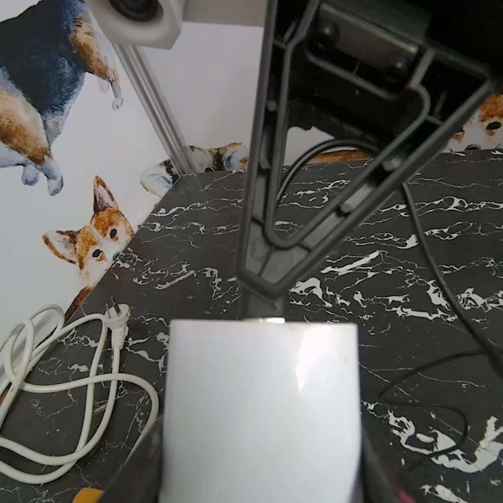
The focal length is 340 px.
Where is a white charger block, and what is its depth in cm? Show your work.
Location: (261, 414)
Edge pixels: (163, 438), (360, 438)
Apparent size = 360 - 163 = 197 px
Actual size ~ 4.3 cm
Distance = focal length * actual size / apparent size = 340 * 4.3 / 197 = 7.4 cm
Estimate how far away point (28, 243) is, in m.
0.491
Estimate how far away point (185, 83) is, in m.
0.636
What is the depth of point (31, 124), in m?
0.496
